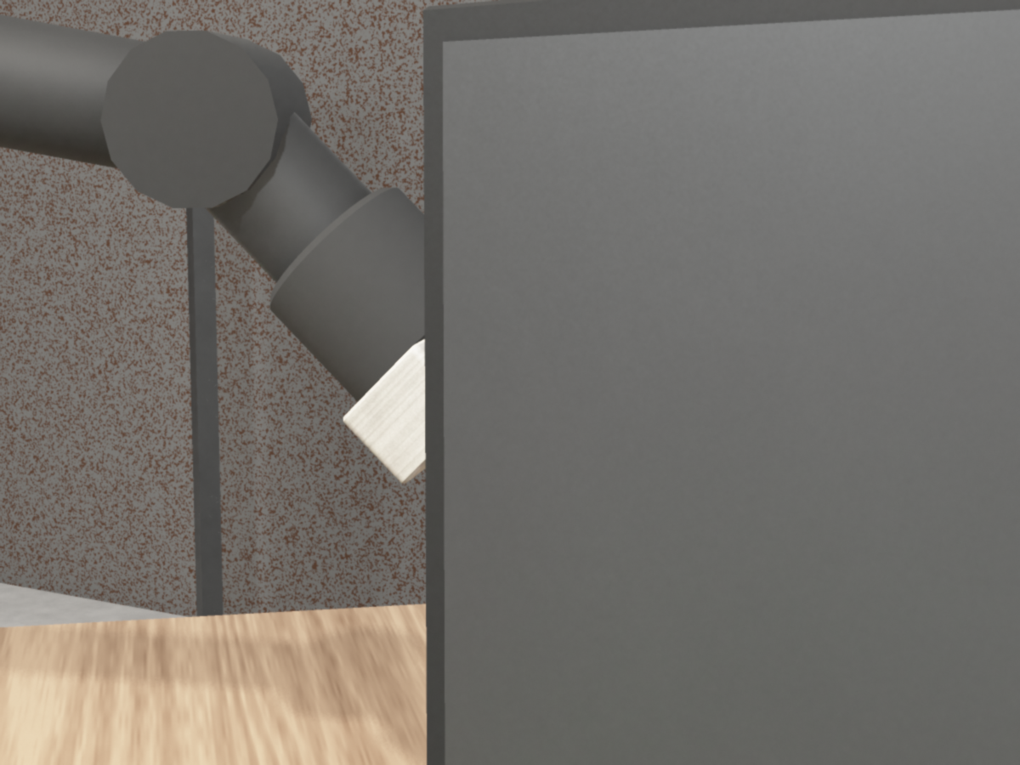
Please tell me the depth of the spot at <411, 243> as seen from the camera.
A: 26.0 inches
B: 16.1 inches
C: 10.0 inches
Answer: A
Estimate the camera's range to the spot at <824, 294>.
A: 13.1 inches
B: 6.0 inches
Answer: A
So how far away from us is the spot at <196, 735> in this picture?
A: 75.3 inches
B: 133.9 inches
C: 42.4 inches
D: 237.8 inches
Answer: C
i need the depth for the spot at <140, 135>
A: 25.9 inches
B: 54.3 inches
C: 37.5 inches
D: 78.7 inches
Answer: A
Give me the depth of the spot at <349, 12>.
A: 45.6 inches
B: 133.2 inches
C: 77.9 inches
D: 26.7 inches
Answer: B
Which is closer: the spot at <417, 176>, the spot at <614, 260>?
A: the spot at <614, 260>
B: the spot at <417, 176>
Answer: A
